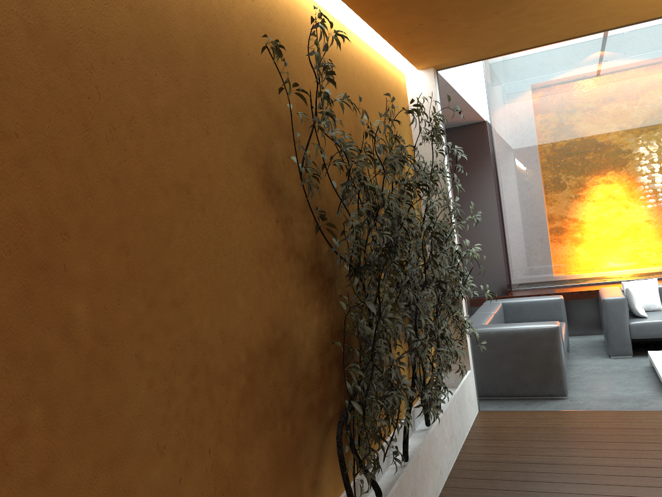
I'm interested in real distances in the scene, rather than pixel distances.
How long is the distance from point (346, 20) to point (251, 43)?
6966mm

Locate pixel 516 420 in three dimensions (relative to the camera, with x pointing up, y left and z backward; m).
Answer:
(-1.40, -1.50, -4.65)

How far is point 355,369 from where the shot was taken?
243 cm

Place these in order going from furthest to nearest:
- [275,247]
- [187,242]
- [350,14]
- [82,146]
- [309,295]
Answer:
[350,14], [309,295], [275,247], [187,242], [82,146]

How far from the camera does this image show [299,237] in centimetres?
272

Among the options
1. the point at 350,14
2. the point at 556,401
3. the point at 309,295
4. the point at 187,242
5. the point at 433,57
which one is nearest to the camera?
the point at 187,242

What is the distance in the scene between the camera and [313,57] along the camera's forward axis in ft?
10.2

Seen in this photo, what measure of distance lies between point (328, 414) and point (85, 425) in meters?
1.51

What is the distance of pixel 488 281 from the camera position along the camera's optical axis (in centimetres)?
791

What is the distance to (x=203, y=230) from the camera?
2.02m

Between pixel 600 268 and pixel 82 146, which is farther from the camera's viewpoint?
pixel 600 268

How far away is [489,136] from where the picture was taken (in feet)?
26.0

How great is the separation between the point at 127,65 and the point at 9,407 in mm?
1036

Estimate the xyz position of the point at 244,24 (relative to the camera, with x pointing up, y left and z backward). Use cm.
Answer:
(96, 37, -246)

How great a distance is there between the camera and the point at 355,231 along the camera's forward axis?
2.49 m

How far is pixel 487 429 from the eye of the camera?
179 inches

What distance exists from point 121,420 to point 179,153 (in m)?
0.88

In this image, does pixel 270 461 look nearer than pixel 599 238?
Yes

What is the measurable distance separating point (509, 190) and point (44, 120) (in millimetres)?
7509

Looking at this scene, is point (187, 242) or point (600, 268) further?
point (600, 268)

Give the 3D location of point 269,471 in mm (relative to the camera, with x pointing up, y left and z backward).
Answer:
(-870, 241, -2241)

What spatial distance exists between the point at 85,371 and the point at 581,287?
7.46 metres

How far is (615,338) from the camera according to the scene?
617 centimetres
